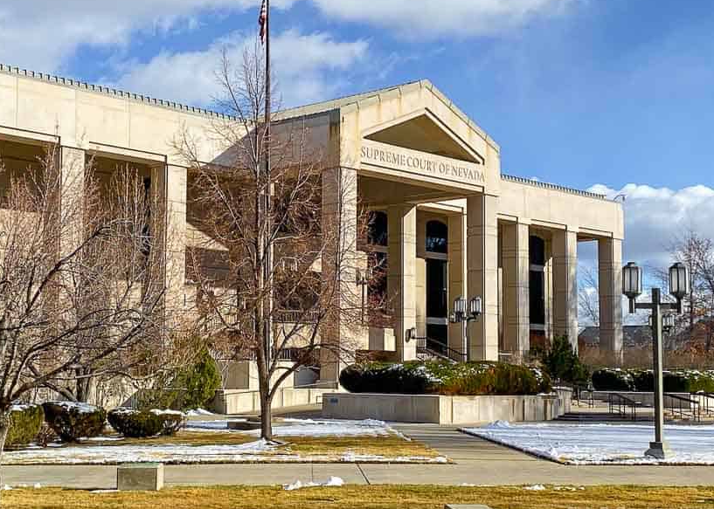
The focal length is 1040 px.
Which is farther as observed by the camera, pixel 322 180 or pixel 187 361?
pixel 322 180

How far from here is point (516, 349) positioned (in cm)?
5916

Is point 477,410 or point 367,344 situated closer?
point 477,410

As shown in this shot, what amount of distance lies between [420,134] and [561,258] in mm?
19100

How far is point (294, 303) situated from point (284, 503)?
75.6 ft

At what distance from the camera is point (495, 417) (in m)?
31.1

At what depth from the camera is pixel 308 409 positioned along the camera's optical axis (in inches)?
1449

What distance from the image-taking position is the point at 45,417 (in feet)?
72.1

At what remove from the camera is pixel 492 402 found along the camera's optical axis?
31.1m

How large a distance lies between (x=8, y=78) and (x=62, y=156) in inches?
156

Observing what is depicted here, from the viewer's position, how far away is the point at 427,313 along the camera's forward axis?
59.2 meters

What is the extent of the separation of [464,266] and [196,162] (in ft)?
104

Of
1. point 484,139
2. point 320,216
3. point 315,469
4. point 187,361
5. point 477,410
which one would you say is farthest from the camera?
point 484,139

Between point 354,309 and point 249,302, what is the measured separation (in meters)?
2.90

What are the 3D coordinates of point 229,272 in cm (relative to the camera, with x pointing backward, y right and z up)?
(-2612, -319, -46)

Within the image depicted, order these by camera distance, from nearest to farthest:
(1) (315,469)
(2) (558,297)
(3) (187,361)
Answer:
(1) (315,469) → (3) (187,361) → (2) (558,297)

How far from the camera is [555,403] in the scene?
32.9 m

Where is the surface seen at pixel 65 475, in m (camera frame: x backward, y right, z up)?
(-16.69, -4.65, -3.54)

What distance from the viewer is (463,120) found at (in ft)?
149

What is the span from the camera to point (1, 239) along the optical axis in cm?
2603

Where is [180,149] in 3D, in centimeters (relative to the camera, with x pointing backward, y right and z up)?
(-2525, -427, 254)

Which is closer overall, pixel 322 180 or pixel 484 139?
pixel 322 180

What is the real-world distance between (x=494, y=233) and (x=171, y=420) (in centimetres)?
2562
